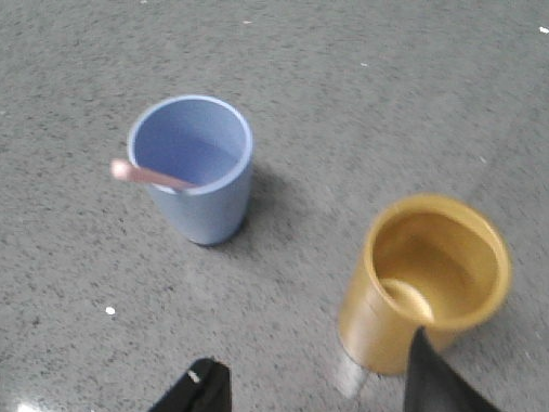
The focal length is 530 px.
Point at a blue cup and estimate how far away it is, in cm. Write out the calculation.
Pixel: (192, 138)
Opposite edges: (165, 100), (238, 227)
Span in pixels = √((238 - 165)² + (227 - 100)²) = 146 px
Real span ≈ 10.8 cm
Depth = focal length × real span / span in pixels = 530 × 10.8 / 146 = 39.2 cm
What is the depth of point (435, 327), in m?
0.28
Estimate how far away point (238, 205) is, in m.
0.38
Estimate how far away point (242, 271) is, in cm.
42.6
